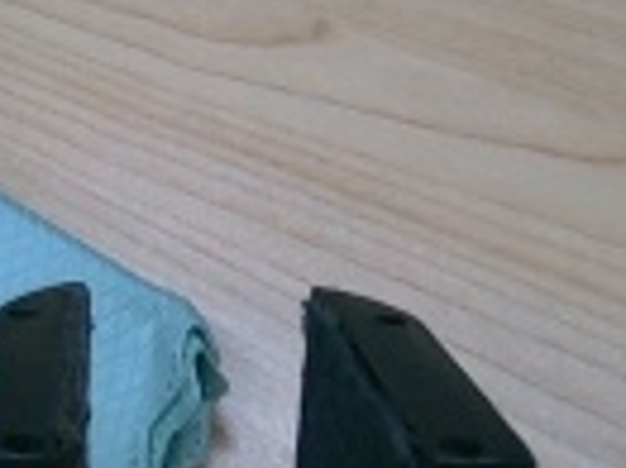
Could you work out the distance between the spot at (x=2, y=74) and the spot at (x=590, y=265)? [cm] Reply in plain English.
The distance separating the spot at (x=2, y=74) and the spot at (x=590, y=265) is roughly 11.1 cm.
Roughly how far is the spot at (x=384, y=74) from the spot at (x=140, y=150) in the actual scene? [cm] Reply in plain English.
Measured in 3D, the distance from the spot at (x=384, y=74) to the spot at (x=140, y=150) is 4.7 cm.
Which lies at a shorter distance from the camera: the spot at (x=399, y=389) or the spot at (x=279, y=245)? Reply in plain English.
Looking at the spot at (x=399, y=389) and the spot at (x=279, y=245), the camera sits closer to the spot at (x=399, y=389).
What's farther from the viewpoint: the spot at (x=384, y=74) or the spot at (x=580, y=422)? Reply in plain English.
Comparing how far the spot at (x=384, y=74) and the spot at (x=580, y=422) are from the camera, the farther is the spot at (x=384, y=74).
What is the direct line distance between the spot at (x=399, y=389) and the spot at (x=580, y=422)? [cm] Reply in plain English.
Between the spot at (x=399, y=389) and the spot at (x=580, y=422), the distance is 8.3 cm.
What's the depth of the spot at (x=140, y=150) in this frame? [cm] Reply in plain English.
The estimated depth of the spot at (x=140, y=150) from the camera is 18.6 cm.
